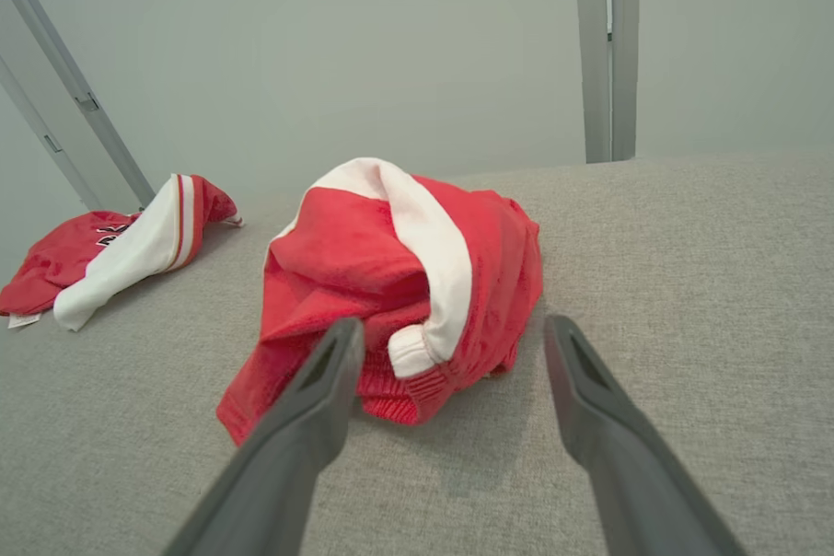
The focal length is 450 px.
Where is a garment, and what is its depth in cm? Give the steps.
Pixel: (156, 248)
Edge pixels: (54, 310), (219, 189)
Span in the image = sqrt((219 - 54)^2 + (310 - 189)^2) = 205 px
Actual span ≈ 15.8 cm
Depth = focal length * actual span / span in the image = 450 * 15.8 / 205 = 34.7 cm
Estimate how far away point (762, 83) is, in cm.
50.7
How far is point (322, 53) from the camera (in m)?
0.66
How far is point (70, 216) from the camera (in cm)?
82.4
